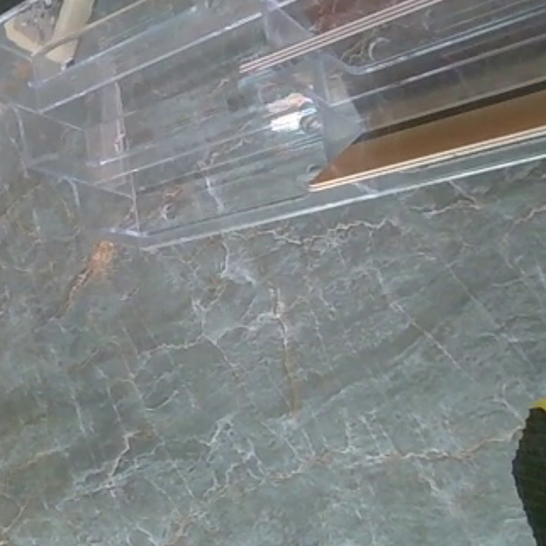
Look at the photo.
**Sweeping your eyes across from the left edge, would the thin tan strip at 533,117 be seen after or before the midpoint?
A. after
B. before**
A

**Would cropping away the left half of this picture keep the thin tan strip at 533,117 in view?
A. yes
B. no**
A

